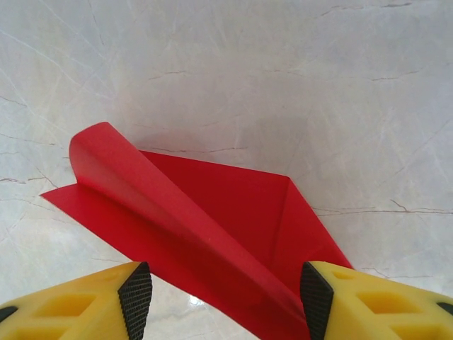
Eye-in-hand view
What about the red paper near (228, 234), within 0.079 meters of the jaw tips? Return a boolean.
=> true
